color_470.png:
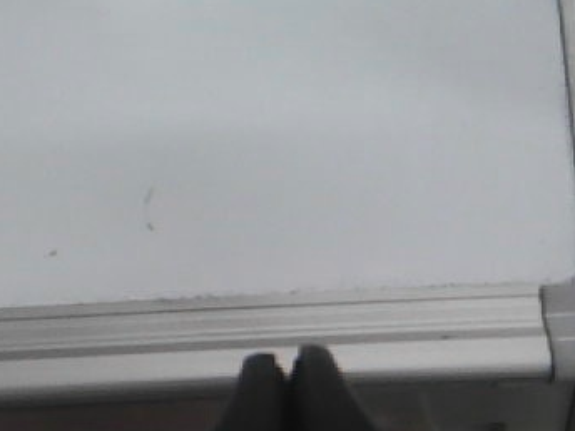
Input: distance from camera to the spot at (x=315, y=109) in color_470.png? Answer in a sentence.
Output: From where the picture was taken, the spot at (x=315, y=109) in color_470.png is about 18.8cm away.
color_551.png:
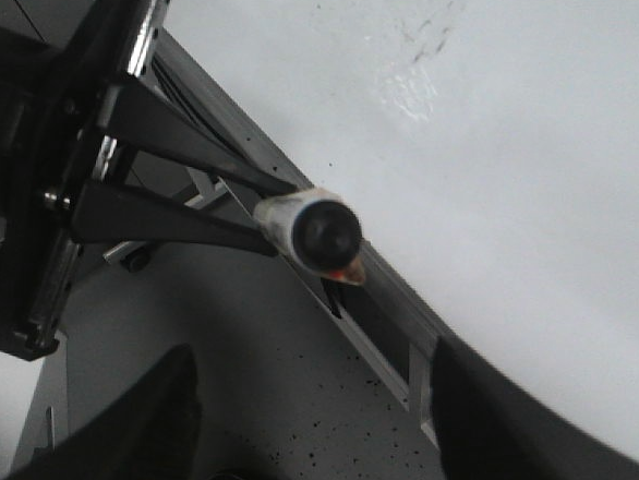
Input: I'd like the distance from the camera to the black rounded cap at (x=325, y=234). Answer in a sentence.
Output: The distance from the camera to the black rounded cap at (x=325, y=234) is 12.5cm.
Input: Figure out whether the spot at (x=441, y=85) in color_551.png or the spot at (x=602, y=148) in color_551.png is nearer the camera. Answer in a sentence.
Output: Between the spot at (x=602, y=148) in color_551.png and the spot at (x=441, y=85) in color_551.png, the one closer to the camera is the spot at (x=602, y=148) in color_551.png.
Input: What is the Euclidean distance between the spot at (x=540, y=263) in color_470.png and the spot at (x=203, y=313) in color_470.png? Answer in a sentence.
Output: The 3D distance between the spot at (x=540, y=263) in color_470.png and the spot at (x=203, y=313) in color_470.png comes to 7.5cm.
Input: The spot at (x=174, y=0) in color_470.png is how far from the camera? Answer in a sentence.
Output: The photo places the spot at (x=174, y=0) in color_470.png at a depth of 19.4cm.
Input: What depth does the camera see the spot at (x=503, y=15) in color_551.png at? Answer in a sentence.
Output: From the lens, the spot at (x=503, y=15) in color_551.png is about 23.6cm away.
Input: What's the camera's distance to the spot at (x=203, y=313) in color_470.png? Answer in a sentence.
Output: The distance between the lens and the spot at (x=203, y=313) in color_470.png is 18.1cm.
